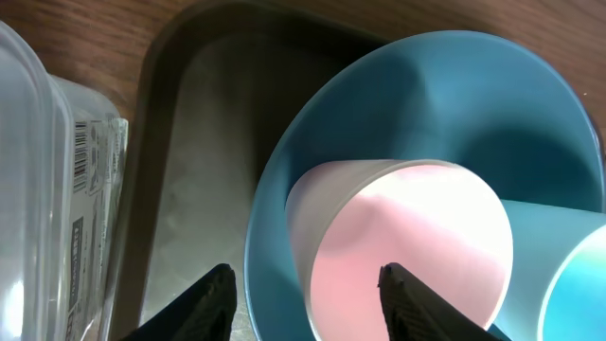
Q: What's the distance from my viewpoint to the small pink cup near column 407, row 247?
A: 6.0 in
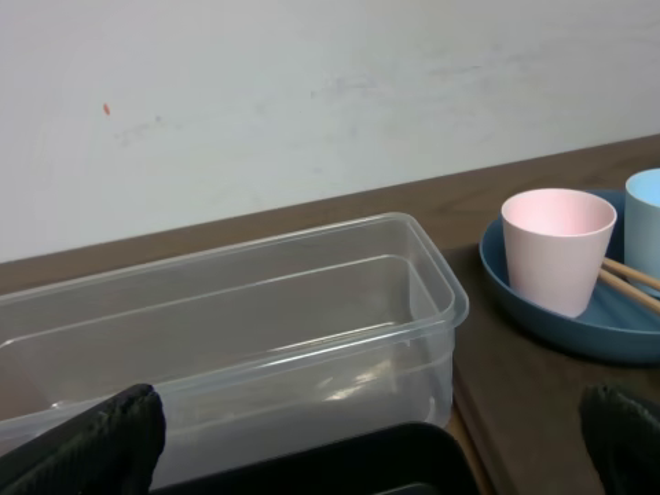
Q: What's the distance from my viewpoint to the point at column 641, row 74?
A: 22.5 in
